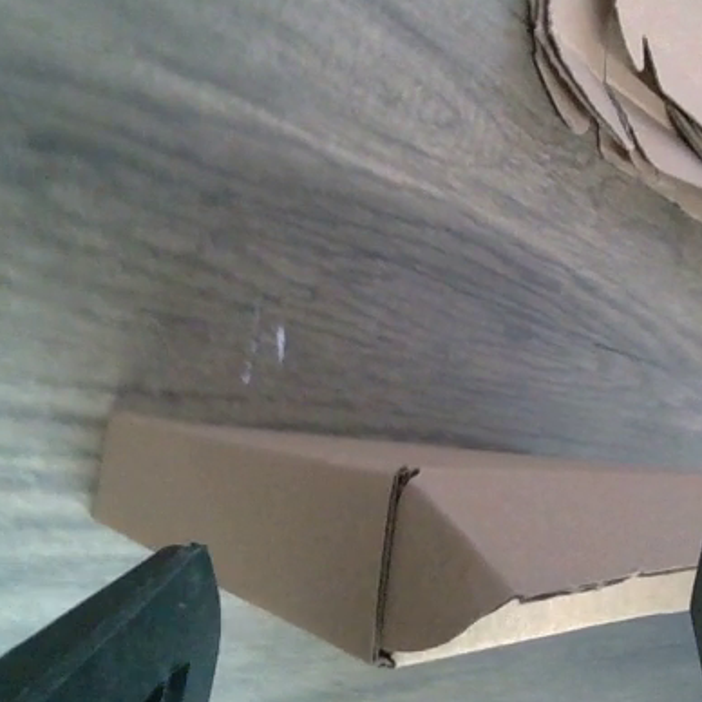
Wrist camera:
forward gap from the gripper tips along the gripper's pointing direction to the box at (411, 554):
0.015 m.
